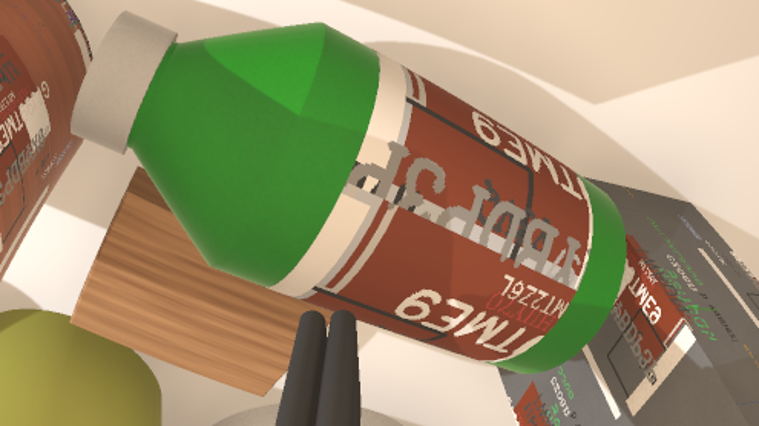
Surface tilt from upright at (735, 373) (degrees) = 0
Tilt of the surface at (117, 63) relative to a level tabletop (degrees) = 37
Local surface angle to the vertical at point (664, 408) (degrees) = 0
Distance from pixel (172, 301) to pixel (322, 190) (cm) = 9.4
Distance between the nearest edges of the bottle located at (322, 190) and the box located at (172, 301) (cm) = 1.3
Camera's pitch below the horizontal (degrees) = 55
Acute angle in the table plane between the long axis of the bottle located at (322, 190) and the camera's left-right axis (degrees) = 32
